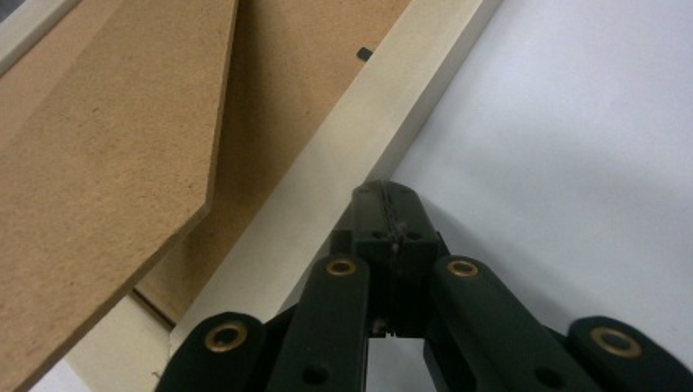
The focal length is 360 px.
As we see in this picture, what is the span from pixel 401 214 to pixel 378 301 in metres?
0.02

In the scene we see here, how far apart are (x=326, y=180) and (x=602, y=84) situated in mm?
102

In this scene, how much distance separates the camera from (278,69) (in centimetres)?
17.4

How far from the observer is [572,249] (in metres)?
0.10

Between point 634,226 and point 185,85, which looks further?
point 185,85

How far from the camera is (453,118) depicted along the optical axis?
0.393 feet

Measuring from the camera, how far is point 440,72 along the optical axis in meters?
0.12

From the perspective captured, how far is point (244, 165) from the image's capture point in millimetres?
161

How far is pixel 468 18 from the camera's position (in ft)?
0.43

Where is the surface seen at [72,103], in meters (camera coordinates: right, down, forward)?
(-0.128, -0.043, 0.165)

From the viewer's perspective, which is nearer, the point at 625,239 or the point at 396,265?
the point at 396,265

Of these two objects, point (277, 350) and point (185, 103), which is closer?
point (277, 350)

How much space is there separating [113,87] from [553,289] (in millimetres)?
195

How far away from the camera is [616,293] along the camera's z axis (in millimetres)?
98

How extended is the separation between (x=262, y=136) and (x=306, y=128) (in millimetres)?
22

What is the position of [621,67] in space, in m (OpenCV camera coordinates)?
(0.096, -0.045, 0.123)

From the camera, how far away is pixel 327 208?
0.12 meters

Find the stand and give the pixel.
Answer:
(105, 164)

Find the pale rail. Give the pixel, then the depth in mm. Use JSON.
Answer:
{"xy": [344, 164], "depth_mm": 123}
